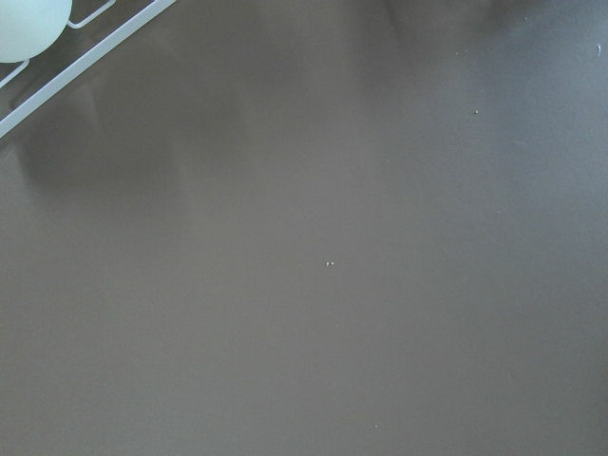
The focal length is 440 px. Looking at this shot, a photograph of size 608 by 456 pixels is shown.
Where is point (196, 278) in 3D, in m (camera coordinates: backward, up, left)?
(-0.352, -0.038, 0.086)

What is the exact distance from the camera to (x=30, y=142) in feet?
1.175

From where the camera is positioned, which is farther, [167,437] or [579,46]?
[579,46]

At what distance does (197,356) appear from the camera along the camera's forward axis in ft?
1.137

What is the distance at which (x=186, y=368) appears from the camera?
346mm

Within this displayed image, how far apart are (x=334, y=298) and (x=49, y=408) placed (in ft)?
0.777

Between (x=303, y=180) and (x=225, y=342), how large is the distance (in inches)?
5.65

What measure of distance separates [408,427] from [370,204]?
7.02 inches

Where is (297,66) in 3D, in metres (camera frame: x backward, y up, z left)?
(-0.368, 0.136, 0.006)

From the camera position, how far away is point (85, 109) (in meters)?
0.361

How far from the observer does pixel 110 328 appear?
1.139ft

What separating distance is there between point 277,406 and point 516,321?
20.1 cm

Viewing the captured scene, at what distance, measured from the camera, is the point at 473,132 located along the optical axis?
0.366 m

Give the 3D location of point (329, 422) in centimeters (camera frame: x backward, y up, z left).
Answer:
(-34.5, -15.0, -1.9)

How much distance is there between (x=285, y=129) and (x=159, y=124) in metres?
0.103

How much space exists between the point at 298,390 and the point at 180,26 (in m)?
0.313

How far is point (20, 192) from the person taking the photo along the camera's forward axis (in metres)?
0.355

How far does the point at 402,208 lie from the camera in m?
0.360

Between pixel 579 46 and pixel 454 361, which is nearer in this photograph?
pixel 454 361

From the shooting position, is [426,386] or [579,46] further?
[579,46]

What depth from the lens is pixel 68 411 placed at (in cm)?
34.1
